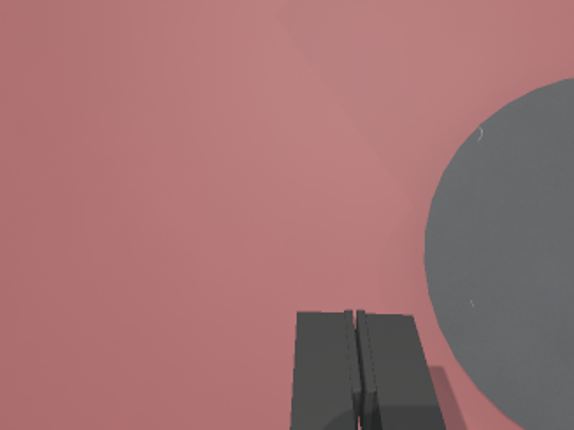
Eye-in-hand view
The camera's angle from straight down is 16°.
